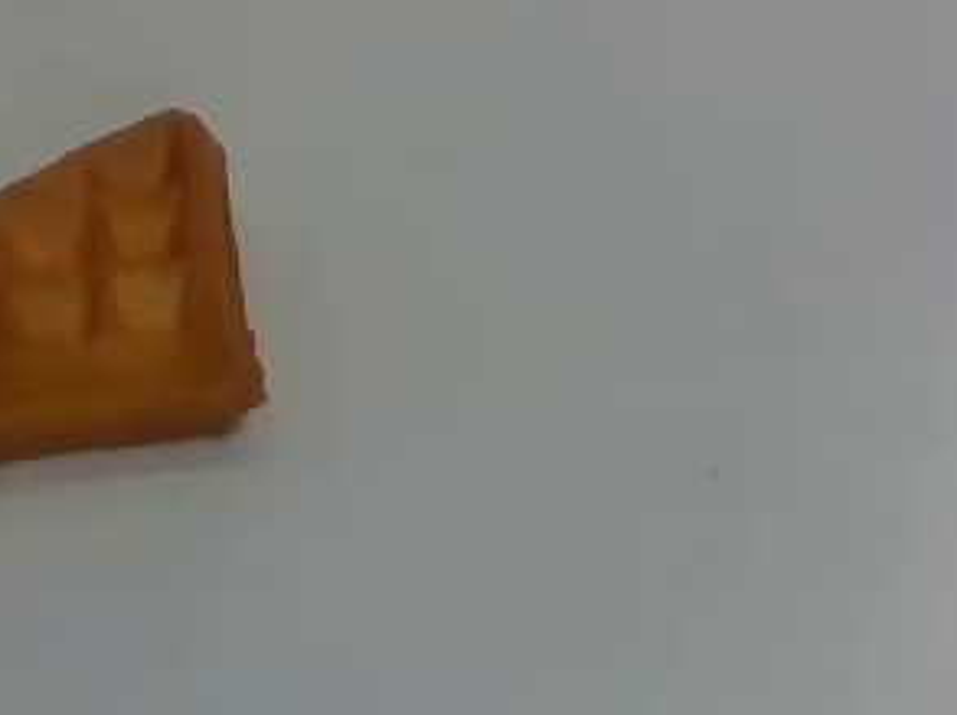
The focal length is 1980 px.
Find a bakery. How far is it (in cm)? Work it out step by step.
Pixel: (80, 301)
Edges: (39, 170), (74, 452)
Apparent span = √((74 - 39)² + (452 - 170)²) = 284 px
True span ≈ 7.0 cm
Distance from the camera = focal length × true span / apparent span = 1980 × 7.0 / 284 = 48.8 cm
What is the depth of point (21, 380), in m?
0.445
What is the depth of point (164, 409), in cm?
45.3
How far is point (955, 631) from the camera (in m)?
0.445
